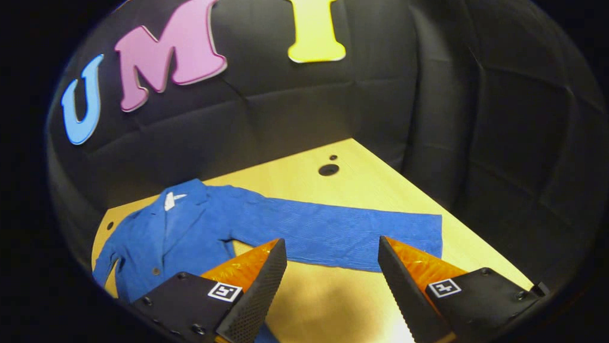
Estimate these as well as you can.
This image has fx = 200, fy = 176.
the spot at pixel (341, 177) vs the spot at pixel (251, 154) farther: the spot at pixel (251, 154)
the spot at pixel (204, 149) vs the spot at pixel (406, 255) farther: the spot at pixel (204, 149)
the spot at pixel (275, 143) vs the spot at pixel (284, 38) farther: the spot at pixel (275, 143)
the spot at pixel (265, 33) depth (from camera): 371 mm
